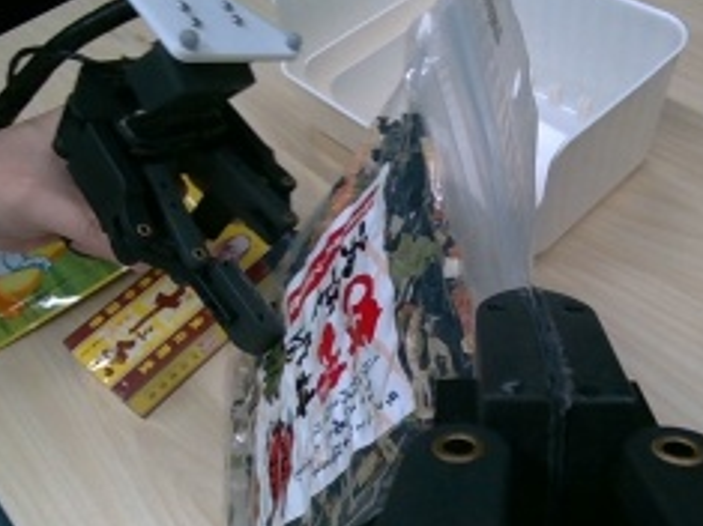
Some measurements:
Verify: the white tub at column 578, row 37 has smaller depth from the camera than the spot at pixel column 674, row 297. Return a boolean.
False

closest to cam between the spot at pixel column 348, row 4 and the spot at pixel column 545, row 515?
The spot at pixel column 545, row 515

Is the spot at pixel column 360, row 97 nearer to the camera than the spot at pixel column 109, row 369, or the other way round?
The spot at pixel column 109, row 369

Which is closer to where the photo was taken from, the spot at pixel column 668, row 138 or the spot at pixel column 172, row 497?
The spot at pixel column 172, row 497

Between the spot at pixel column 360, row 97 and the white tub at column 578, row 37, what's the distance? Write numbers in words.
One hundred forty-five millimetres

